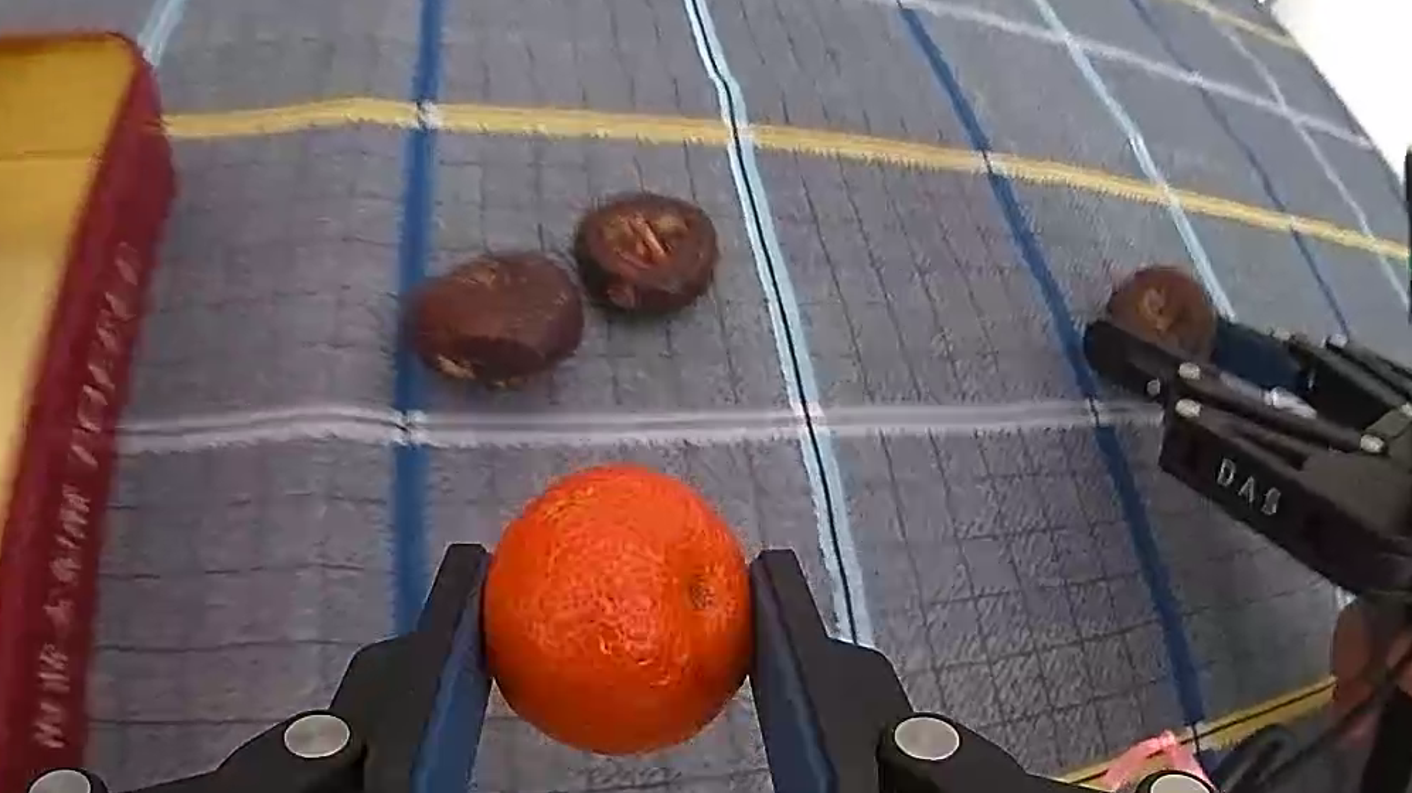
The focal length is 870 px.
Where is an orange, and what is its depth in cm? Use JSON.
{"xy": [618, 605], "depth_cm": 9.7}
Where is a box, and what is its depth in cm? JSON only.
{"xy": [80, 465], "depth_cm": 15.9}
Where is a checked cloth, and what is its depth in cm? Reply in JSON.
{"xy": [900, 67], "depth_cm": 33.1}
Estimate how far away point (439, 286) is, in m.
0.20
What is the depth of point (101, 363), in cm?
17.3
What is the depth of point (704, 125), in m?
0.28
